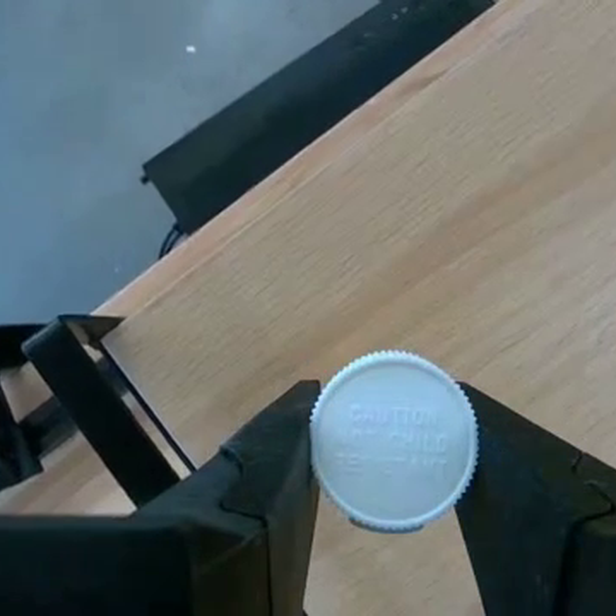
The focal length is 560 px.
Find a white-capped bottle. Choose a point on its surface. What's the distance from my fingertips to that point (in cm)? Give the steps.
Where the fingertips would meet: at (392, 409), depth: about 11.0 cm
White-capped bottle: at (392, 438), depth: about 8.6 cm
Forward = object depth - fingertip depth = 8.6 - 11.0 = -2.4 cm
Right of the fingertips: about -0.2 cm
Down from the fingertips: about 0.0 cm
Straight-line distance = sqrt(forward^2 + right^2 + down^2) = sqrt((-2.4)^2 + (-0.2)^2 + 0.0^2) = 2.4 cm
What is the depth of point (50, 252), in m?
1.111
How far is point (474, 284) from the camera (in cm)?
14.8
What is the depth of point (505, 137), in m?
0.149
